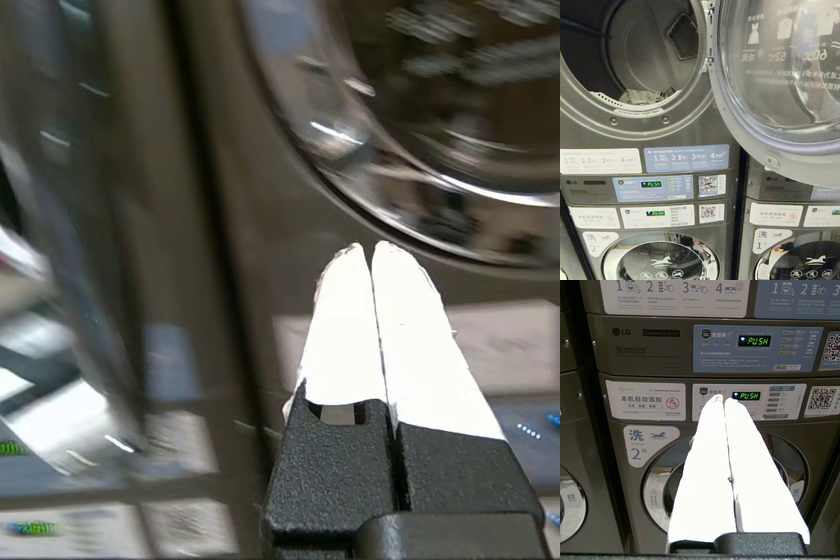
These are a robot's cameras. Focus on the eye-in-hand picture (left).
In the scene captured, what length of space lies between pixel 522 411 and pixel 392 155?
289 mm

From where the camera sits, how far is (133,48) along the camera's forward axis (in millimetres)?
523

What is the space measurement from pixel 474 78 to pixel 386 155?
9.3cm

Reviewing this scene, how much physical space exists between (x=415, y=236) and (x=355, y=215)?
59 mm

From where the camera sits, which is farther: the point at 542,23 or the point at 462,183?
the point at 462,183

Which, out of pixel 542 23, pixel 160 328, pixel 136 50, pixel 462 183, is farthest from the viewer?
pixel 160 328

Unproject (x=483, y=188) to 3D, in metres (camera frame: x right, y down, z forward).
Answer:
(0.176, -0.079, 0.438)

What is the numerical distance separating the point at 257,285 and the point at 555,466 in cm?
36.5

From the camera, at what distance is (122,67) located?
52.9cm

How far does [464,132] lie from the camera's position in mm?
427

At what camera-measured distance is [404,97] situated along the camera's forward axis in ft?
1.41

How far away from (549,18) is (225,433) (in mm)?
547

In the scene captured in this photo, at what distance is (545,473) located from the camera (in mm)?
526

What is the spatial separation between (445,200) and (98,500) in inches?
23.23

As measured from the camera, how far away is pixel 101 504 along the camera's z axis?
717 millimetres

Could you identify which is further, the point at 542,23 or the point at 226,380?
the point at 226,380

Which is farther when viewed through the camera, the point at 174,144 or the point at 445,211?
the point at 174,144

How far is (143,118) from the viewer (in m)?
0.55

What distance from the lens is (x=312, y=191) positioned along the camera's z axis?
0.49 meters

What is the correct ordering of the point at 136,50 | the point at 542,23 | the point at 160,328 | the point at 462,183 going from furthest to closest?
the point at 160,328, the point at 136,50, the point at 462,183, the point at 542,23

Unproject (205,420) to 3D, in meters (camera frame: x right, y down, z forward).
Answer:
(-0.089, 0.171, 0.652)

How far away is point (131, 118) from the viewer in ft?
1.79

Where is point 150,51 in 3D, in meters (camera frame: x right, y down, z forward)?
(-0.125, -0.223, 0.525)
